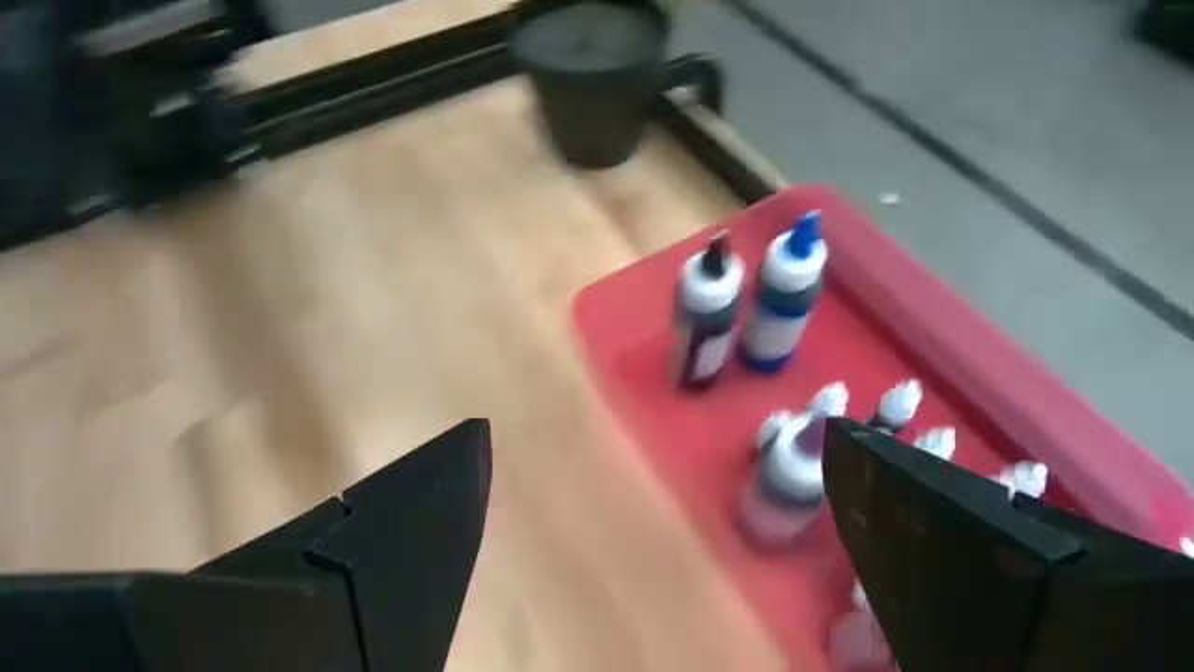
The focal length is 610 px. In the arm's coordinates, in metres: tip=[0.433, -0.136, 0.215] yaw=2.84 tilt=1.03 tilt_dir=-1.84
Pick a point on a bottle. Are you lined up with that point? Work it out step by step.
Bottle: at (797, 252)
Where the gripper would land if it went straight down: (657, 667)
Gap right in the picture ≈ 0.075 m
Gap up in the picture ≈ 0.162 m
Picture right, in the arm's axes = (cos(yaw), sin(yaw)) = (cos(2.84), sin(2.84)) = (-0.955, 0.297)
Picture up, in the arm's axes = (-sin(yaw), cos(yaw)) = (-0.297, -0.955)
Move = gap right · picture right + gap up · picture up = 0.075 · (-0.955, 0.297) + 0.162 · (-0.297, -0.955) = (-0.120, -0.132) m
New position = tip + move = (0.433, -0.136) + (-0.120, -0.132) = (0.313, -0.268) m
Distance to move = √((-0.120)² + (-0.132)²) = 0.178 m
Lined up (within 0.02 m)? 0.178 ≥ 0.02, so no
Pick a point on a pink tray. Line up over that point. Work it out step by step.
Pink tray: at (898, 329)
Where the gripper would land if it went straight down: (657, 667)
Gap right in the picture ≈ 0.156 m
Gap up in the picture ≈ 0.178 m
Picture right, in the arm's axes = (cos(yaw), sin(yaw)) = (cos(2.84), sin(2.84)) = (-0.955, 0.297)
Picture up, in the arm's axes = (-sin(yaw), cos(yaw)) = (-0.297, -0.955)
Move = gap right · picture right + gap up · picture up = 0.156 · (-0.955, 0.297) + 0.178 · (-0.297, -0.955) = (-0.202, -0.124) m
New position = tip + move = (0.433, -0.136) + (-0.202, -0.124) = (0.231, -0.260) m
Distance to move = √((-0.202)² + (-0.124)²) = 0.237 m
Lined up to begin with (within 0.02 m)? 0.237 ≥ 0.02, so no
